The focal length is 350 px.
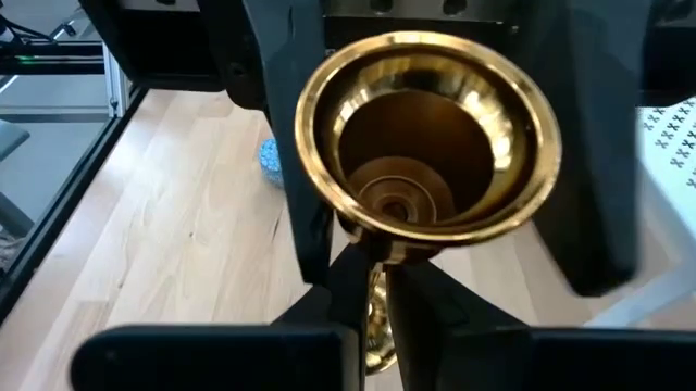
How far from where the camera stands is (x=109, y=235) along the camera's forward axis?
364 millimetres

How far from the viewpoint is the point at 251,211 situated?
379mm

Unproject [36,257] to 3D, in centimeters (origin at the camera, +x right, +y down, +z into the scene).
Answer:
(-31.0, 6.3, 35.0)

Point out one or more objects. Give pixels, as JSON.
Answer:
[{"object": "cup", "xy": [376, 319]}]

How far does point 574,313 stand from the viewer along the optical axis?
11.81 inches

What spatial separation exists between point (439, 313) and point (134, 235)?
1.257ft

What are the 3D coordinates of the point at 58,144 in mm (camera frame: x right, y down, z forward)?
(-394, -69, 478)

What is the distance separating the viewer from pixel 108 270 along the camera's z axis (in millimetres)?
338

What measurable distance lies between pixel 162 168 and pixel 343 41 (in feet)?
1.291

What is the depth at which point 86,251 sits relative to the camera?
0.353m

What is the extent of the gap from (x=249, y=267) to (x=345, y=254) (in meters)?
0.268

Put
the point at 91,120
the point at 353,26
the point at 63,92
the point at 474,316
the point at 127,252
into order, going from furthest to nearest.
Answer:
the point at 63,92 > the point at 91,120 > the point at 127,252 > the point at 353,26 > the point at 474,316

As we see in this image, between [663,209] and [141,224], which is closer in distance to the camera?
[663,209]

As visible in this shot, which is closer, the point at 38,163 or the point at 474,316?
the point at 474,316

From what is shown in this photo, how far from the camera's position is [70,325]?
306 millimetres

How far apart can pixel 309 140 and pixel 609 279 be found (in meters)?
0.060

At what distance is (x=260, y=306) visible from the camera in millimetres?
312

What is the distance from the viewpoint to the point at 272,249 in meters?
0.348
